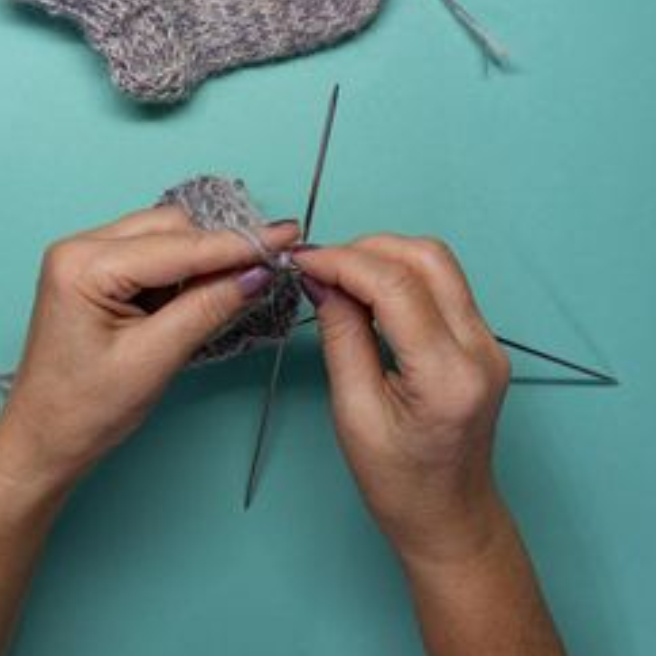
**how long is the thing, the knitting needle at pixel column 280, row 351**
167 millimeters

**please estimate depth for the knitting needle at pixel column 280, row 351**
487 millimeters

